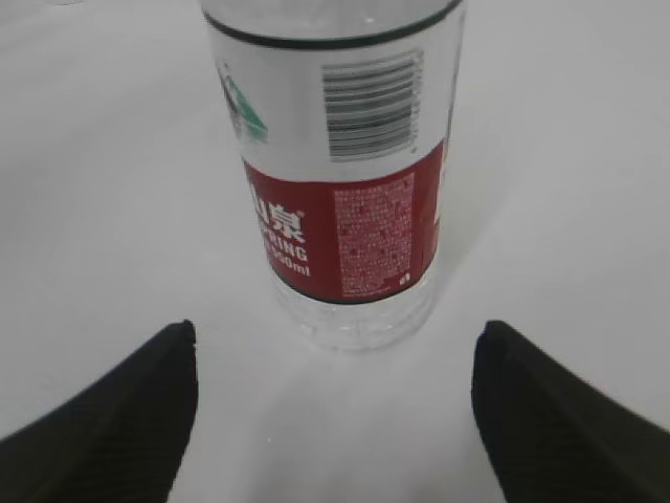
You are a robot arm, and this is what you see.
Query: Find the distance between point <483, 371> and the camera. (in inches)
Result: 4.3 in
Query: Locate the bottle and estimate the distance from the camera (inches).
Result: <340, 189>, 5.0 in
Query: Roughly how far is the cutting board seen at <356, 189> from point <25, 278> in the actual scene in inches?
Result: Can't see any cutting board
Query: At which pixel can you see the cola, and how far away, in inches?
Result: Not visible
